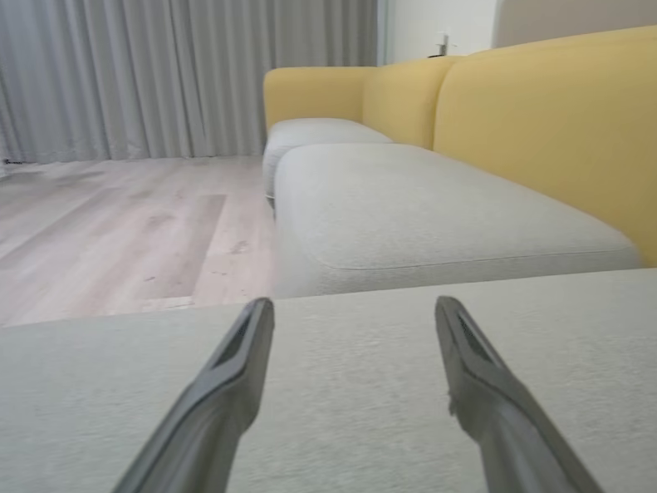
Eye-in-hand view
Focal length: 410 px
<question>how far apart the spot at pixel (x=15, y=308) and the spot at pixel (x=563, y=22)
I need it in inches.</question>
<answer>72.3 in</answer>
<question>how far apart the spot at pixel (x=365, y=12) and the spot at pixel (x=306, y=404)
I need it in inches.</question>
<answer>145.6 in</answer>
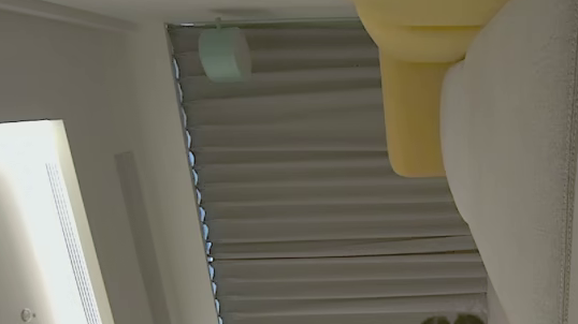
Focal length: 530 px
<question>how far apart the spot at pixel (x=373, y=276) and the spot at pixel (x=380, y=93)
I need it in inches.</question>
<answer>50.1 in</answer>
<question>how far apart the spot at pixel (x=503, y=126) and the spot at pixel (x=489, y=112)
I need it in inches.</question>
<answer>5.7 in</answer>
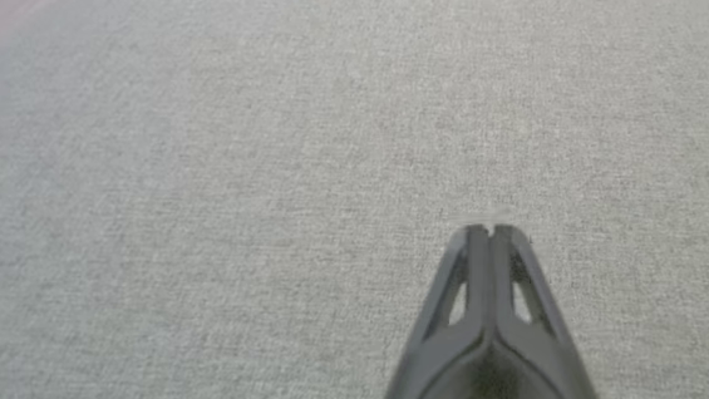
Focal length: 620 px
<question>how far apart the spot at pixel (x=285, y=48) and the spot at pixel (x=14, y=220)
I need it in inches.</question>
<answer>5.4 in</answer>
<question>how far apart the spot at pixel (x=564, y=24) and the spot at pixel (x=203, y=211)
I need it in inches.</question>
<answer>8.1 in</answer>
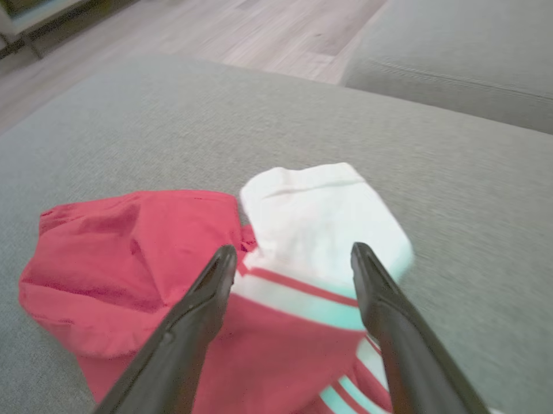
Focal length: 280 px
<question>how far apart the spot at pixel (x=65, y=22) and the spot at pixel (x=147, y=150)
I need it in inches.</question>
<answer>89.0 in</answer>
<question>how far apart the spot at pixel (x=400, y=338) and the spot at pixel (x=51, y=298)
I need it in inches.</question>
<answer>7.5 in</answer>
